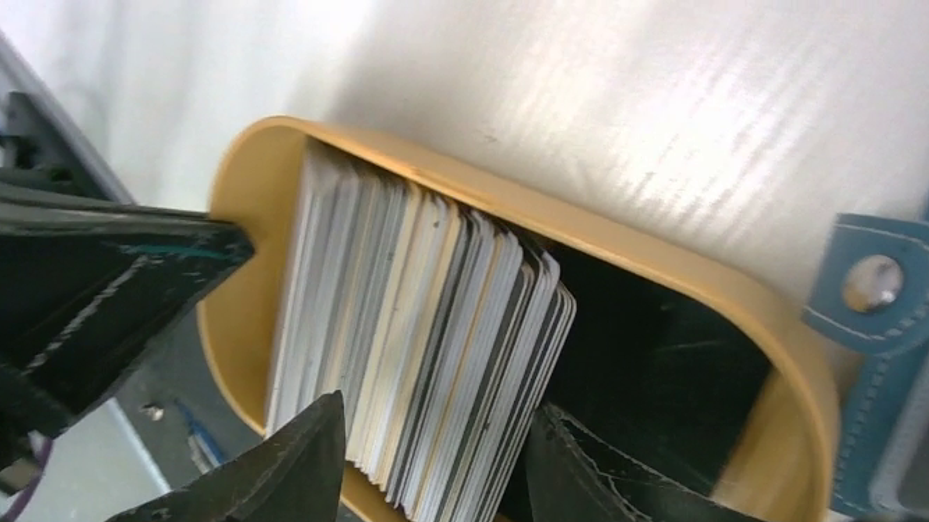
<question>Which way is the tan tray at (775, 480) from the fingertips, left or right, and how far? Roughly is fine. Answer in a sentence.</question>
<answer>The lateral move that lines the hand up with the tan tray is 3 inches to the right.</answer>
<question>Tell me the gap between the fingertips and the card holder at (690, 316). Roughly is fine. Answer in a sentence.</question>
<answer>The separation between the fingertips and the card holder at (690, 316) measures 3 inches.</answer>
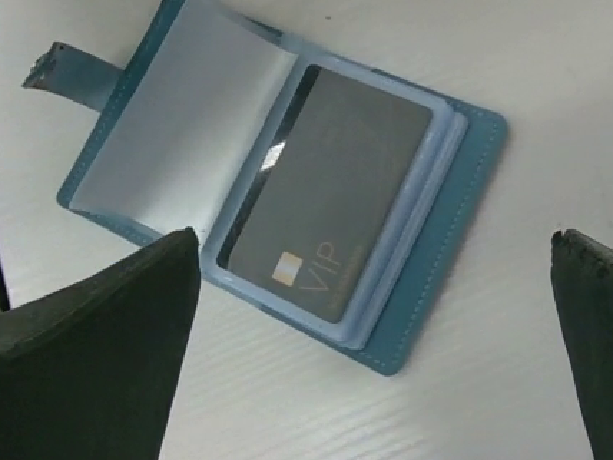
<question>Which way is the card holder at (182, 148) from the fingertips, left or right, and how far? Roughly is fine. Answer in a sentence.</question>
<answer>The lateral move that lines the hand up with the card holder at (182, 148) is 3 inches to the left.</answer>
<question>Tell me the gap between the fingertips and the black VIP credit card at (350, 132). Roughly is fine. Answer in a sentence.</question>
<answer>The separation between the fingertips and the black VIP credit card measures 4 inches.</answer>
